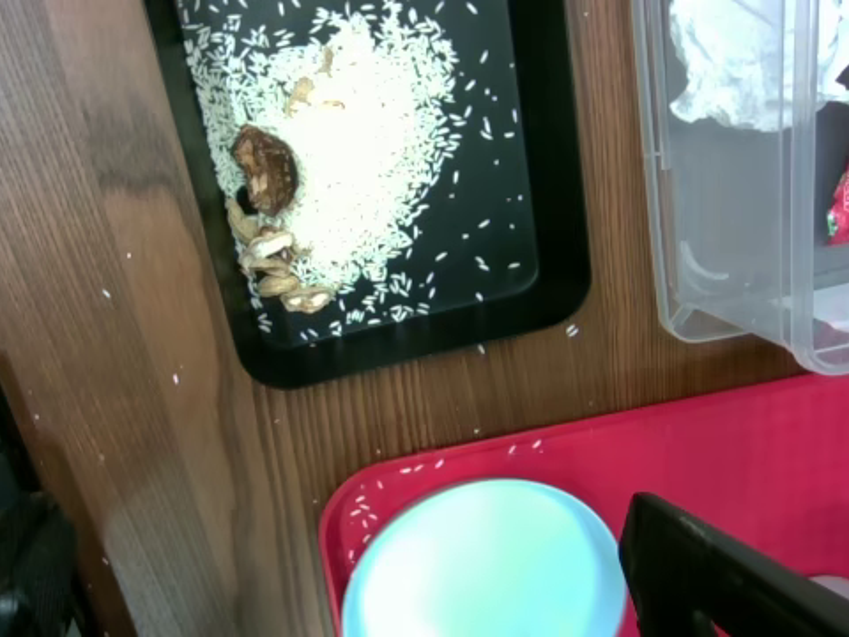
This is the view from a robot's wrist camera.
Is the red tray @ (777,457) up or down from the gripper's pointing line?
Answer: down
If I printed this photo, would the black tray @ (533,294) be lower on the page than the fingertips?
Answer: no
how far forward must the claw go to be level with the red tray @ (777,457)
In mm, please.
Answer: 245
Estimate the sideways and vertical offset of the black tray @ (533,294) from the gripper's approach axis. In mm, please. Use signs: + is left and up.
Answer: [-110, -64]
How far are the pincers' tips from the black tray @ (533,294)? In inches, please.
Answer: 10.7
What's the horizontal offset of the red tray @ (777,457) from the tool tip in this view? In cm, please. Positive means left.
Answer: -30.1
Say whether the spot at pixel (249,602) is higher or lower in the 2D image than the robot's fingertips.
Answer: lower
